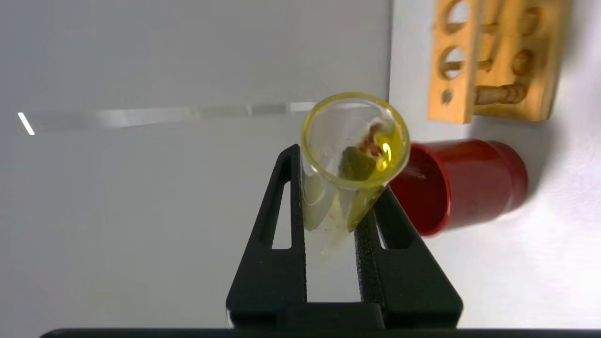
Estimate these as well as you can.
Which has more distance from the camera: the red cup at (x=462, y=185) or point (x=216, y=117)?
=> Point (x=216, y=117)
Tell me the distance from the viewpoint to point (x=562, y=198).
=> 23.5 cm
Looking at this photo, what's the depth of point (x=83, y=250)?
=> 38.3 cm
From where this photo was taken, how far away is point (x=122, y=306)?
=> 41.5 cm
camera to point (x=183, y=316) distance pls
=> 44.6 cm
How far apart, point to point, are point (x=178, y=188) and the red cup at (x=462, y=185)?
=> 32.6 cm
